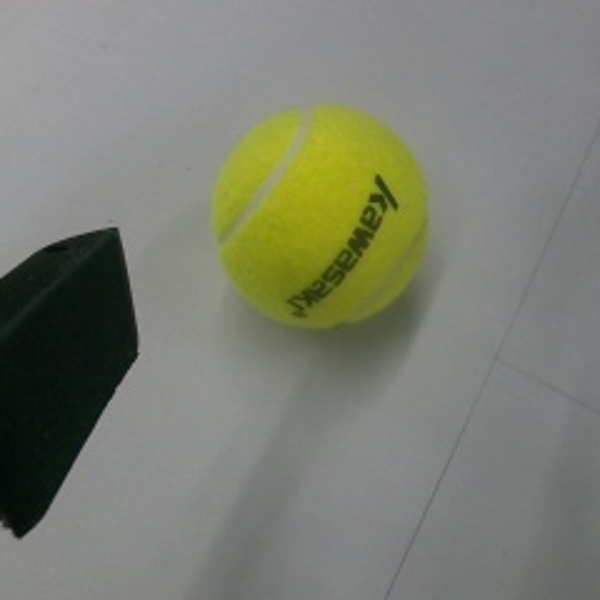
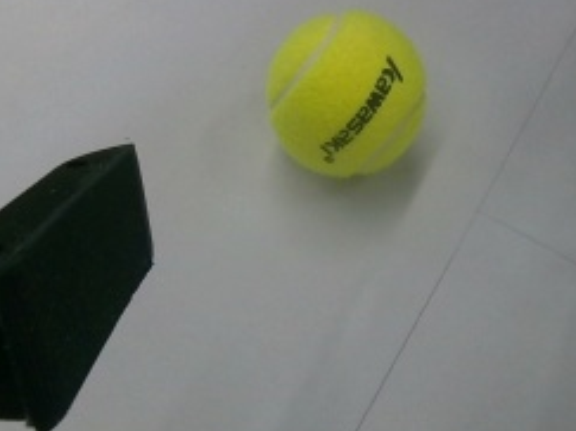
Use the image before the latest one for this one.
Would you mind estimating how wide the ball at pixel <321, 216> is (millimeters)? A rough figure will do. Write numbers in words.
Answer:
sixty-one millimetres
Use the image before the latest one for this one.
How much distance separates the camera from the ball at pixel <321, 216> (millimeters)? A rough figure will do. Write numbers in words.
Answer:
one hundred thirty-seven millimetres
